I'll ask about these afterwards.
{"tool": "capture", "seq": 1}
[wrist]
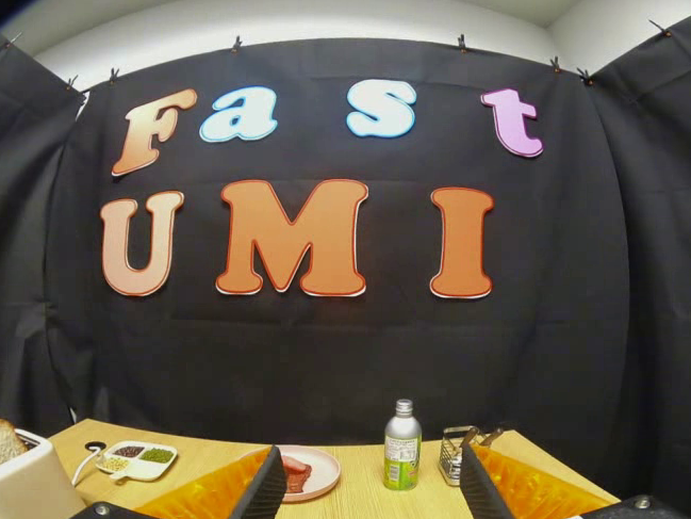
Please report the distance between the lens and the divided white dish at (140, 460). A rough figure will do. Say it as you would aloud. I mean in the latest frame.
Forty-nine centimetres

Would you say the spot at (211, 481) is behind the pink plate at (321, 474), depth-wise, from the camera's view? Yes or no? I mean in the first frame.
No

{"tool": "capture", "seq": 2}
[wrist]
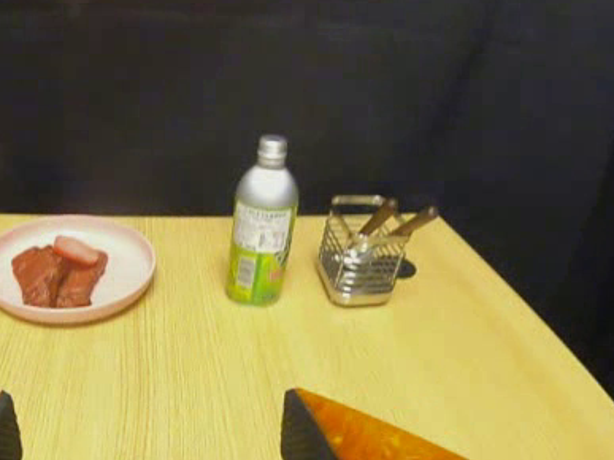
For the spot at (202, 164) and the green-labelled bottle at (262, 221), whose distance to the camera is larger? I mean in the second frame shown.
The spot at (202, 164)

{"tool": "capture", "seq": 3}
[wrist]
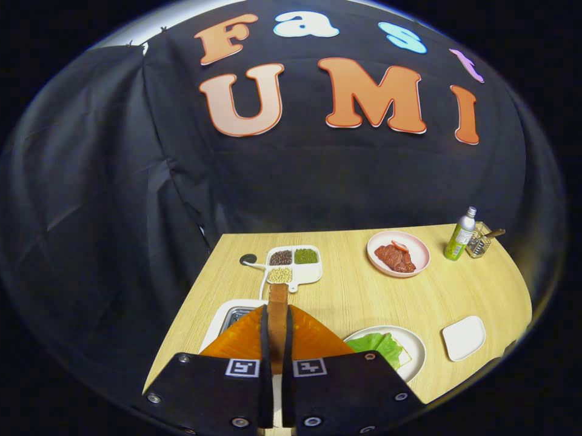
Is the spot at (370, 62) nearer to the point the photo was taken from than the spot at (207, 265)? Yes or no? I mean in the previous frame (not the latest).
No

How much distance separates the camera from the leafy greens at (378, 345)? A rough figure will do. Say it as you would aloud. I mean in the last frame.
Twenty-eight centimetres

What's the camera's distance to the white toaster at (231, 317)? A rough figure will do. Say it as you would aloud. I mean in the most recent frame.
Twenty-four centimetres

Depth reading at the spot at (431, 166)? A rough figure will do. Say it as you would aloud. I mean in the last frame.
Fifty-nine centimetres

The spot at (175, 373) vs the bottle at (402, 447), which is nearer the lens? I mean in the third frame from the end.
The bottle at (402, 447)

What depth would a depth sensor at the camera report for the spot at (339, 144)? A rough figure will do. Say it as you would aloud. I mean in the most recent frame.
Sixty-three centimetres

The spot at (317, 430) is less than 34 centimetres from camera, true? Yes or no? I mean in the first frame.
No

